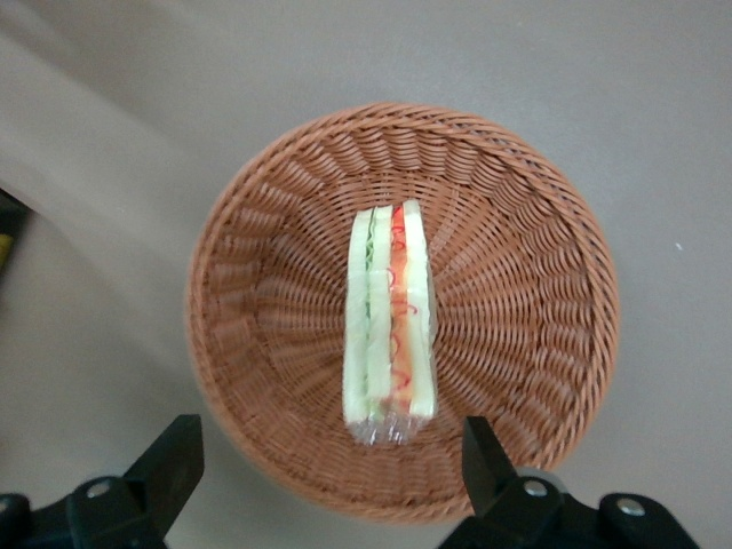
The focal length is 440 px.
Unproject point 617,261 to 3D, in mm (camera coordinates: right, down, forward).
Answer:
(182, -14, 324)

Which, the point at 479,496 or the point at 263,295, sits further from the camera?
the point at 263,295

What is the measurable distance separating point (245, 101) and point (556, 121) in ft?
0.75

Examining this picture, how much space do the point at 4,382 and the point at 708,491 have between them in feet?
1.99

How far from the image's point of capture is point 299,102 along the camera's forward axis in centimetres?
33.0

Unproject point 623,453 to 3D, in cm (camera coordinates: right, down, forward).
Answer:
(20.1, 13.7, 34.8)

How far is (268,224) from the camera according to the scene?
12.93 inches

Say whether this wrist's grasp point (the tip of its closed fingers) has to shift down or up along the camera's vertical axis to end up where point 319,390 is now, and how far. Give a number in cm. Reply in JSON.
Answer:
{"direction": "down", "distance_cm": 3.6}

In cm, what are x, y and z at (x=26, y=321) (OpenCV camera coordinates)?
(-30.3, 3.7, 39.0)

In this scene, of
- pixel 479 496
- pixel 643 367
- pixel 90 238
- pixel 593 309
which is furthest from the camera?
pixel 90 238

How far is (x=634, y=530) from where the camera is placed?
0.290 feet

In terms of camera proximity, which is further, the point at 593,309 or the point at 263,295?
the point at 263,295

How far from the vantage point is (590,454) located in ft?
1.15

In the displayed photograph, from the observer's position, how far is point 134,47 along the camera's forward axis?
1.105ft

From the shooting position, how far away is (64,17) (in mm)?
339

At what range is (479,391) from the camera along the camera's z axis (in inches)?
13.30

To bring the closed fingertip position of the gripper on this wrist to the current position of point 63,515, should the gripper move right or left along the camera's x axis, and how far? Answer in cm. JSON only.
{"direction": "left", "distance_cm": 5.6}

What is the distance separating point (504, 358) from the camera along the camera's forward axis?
0.33 metres

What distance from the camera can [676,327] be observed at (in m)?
0.33

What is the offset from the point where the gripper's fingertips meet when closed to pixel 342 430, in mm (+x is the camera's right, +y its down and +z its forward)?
(-9, 68, 192)

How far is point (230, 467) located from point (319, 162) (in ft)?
0.91

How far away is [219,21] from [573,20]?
252mm

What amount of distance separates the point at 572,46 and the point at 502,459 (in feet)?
0.97

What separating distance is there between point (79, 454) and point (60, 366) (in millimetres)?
86

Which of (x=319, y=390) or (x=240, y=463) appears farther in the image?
(x=240, y=463)

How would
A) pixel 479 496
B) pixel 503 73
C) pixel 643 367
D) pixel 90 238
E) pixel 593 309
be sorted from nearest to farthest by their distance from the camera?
pixel 479 496
pixel 593 309
pixel 503 73
pixel 643 367
pixel 90 238

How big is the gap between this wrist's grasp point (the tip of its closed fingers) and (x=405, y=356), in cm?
8.4
